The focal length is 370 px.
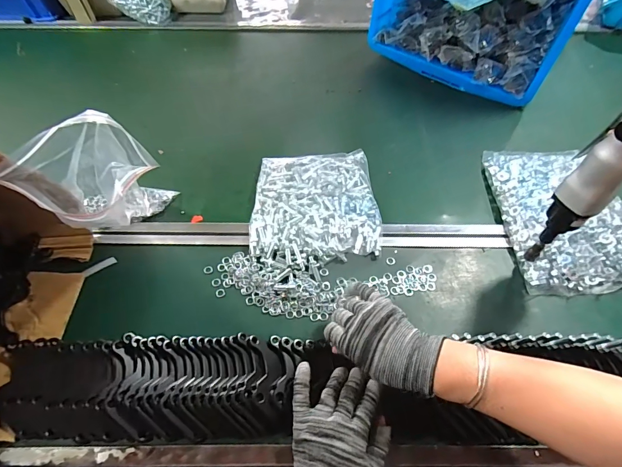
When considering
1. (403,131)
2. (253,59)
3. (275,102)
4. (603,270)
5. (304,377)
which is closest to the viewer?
(304,377)

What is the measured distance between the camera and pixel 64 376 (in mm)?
446

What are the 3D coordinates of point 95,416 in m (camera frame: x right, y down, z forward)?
(-0.244, 0.208, 0.425)

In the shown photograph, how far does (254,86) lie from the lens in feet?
2.746

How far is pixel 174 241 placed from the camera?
578 mm

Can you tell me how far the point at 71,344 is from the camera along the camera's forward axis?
46.9 cm

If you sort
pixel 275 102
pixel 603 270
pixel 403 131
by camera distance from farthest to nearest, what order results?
1. pixel 275 102
2. pixel 403 131
3. pixel 603 270

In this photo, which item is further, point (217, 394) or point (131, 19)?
point (131, 19)

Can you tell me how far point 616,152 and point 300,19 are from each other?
2.813 ft

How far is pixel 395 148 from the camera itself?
0.683 m

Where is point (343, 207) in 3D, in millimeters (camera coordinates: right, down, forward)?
(51, -41, 573)

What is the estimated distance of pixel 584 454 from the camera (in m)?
0.303

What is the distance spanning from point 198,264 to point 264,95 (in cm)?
44.2

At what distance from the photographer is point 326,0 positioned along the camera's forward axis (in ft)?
3.397

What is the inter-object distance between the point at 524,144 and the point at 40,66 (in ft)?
3.453

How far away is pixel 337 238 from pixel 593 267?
37.1cm

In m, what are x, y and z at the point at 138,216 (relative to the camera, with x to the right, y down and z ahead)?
(-0.276, -0.027, 0.596)

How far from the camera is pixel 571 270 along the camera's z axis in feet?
1.686

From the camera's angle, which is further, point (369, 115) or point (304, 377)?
point (369, 115)

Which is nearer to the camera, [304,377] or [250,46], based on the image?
[304,377]

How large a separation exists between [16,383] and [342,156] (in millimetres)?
551

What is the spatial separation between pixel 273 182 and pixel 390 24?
0.508 metres

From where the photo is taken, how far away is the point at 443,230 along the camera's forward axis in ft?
1.870
